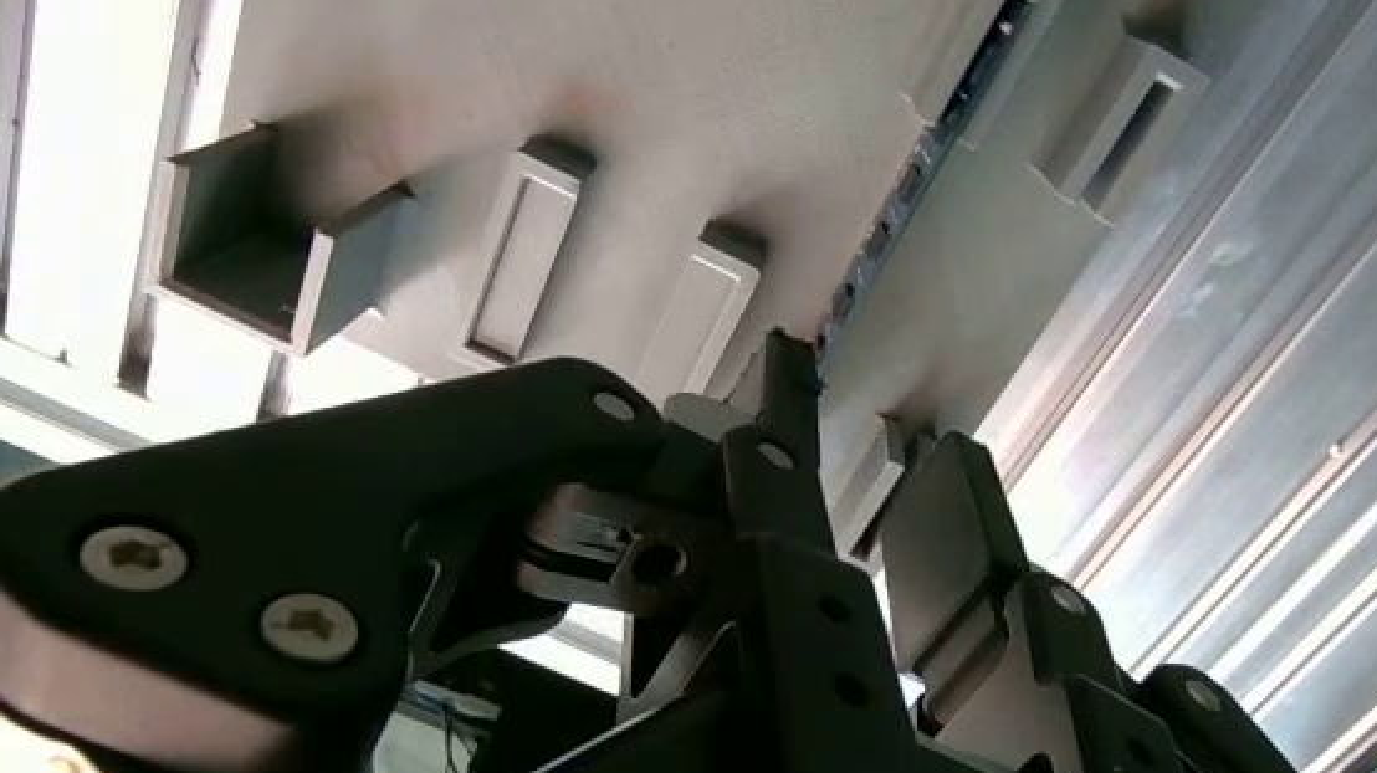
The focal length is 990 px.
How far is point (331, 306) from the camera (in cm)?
23.3
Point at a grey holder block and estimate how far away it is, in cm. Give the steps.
Pixel: (289, 282)
Edges: (171, 191), (381, 286)
Apparent span = √((381 − 171)² + (286 − 191)²) = 230 px
Real span ≈ 5.1 cm
Depth = focal length × real span ÷ apparent span = 990 × 5.1 ÷ 230 = 22.0 cm
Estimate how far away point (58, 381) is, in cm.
28.8
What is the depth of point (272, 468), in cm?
8.1
